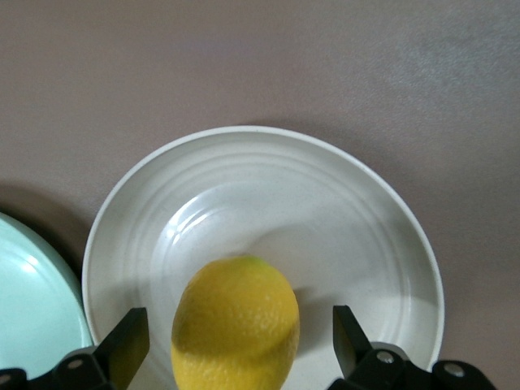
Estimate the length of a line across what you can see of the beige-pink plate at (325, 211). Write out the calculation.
Actual size ≈ 18.9 cm
Opposite edges: (84, 257), (435, 257)
Size in the image = 435 − 84 = 351 px
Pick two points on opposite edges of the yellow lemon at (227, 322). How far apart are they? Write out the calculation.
Actual size ≈ 5.8 cm
Opposite edges: (173, 322), (299, 322)
Size in the image = 299 − 173 = 126 px
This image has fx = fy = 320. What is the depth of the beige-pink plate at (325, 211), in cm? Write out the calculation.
Depth = focal length × actual size ÷ size in the image = 320 × 18.9 ÷ 351 = 17.2 cm
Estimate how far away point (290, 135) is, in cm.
15.1
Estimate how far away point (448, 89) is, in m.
0.161
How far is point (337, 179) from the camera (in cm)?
16.2
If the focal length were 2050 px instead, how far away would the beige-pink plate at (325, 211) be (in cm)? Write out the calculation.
Depth = focal length × actual size ÷ size in the image = 2050 × 18.9 ÷ 351 = 110.4 cm
